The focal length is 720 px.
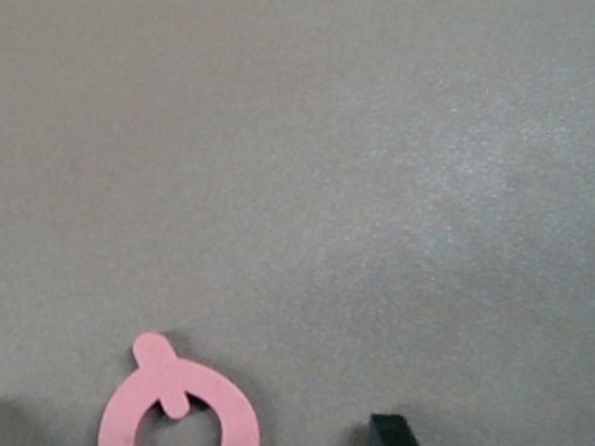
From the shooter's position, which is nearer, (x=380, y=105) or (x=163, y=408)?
(x=163, y=408)

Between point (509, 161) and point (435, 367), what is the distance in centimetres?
5.2

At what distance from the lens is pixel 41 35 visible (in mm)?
170

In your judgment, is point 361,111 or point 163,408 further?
point 361,111

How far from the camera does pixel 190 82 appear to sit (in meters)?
0.17

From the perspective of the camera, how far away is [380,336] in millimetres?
162

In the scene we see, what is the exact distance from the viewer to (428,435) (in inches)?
6.21

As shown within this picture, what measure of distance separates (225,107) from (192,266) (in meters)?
0.04

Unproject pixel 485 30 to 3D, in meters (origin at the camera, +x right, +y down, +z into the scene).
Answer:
(0.047, -0.048, 0.182)

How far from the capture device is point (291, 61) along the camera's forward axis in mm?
175

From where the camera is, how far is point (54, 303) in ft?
0.51

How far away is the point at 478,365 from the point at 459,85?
0.07 m

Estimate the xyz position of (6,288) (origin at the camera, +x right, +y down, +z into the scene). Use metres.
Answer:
(-0.065, 0.015, 0.155)

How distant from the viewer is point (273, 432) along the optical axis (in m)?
0.15

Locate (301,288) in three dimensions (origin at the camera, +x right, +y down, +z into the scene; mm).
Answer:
(0, 14, 162)

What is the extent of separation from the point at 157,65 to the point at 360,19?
0.171 feet

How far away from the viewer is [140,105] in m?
0.17

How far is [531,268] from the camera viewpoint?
0.553 feet

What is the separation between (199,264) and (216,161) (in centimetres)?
2.5

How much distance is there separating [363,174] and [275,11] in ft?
0.15
